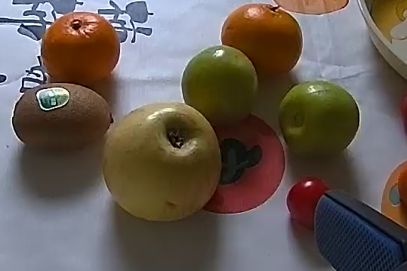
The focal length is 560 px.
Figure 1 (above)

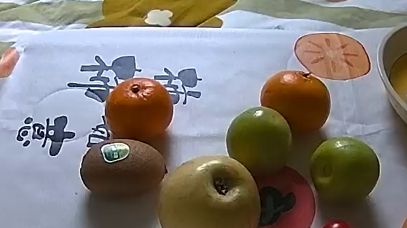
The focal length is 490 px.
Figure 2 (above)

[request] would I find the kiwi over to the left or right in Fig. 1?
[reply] left
